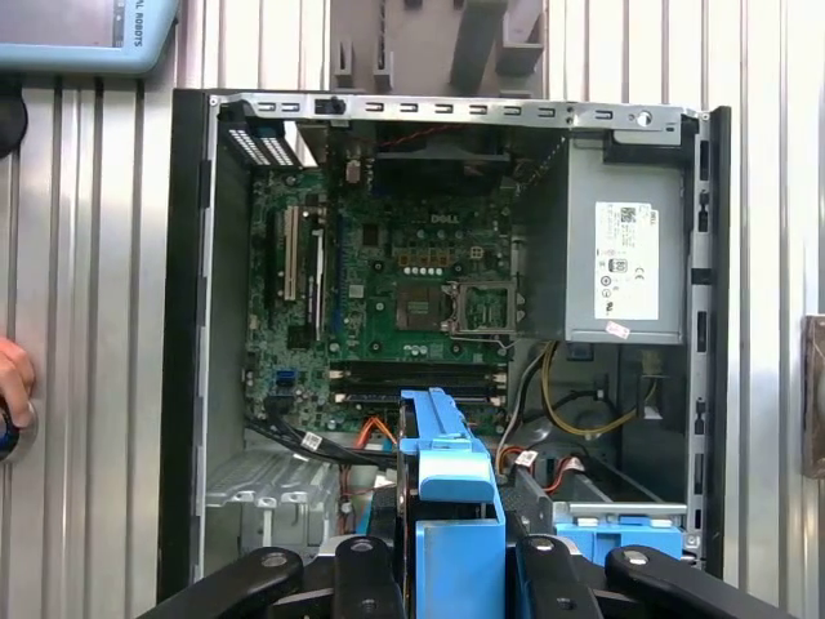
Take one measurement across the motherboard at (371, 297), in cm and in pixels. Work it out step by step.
Physical size ≈ 24.5 cm
Opposite edges: (250, 293), (518, 303)
Apparent size = √((518 - 250)² + (303 - 293)²) = 268 px
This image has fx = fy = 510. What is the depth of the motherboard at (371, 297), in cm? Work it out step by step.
Depth = focal length · physical size / apparent size = 510 · 24.5 / 268 = 46.6 cm
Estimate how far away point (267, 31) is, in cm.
50.2
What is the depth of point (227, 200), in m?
0.412
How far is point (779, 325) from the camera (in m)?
0.502
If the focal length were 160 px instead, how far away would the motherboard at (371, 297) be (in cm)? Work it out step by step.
Depth = focal length · physical size / apparent size = 160 · 24.5 / 268 = 14.6 cm
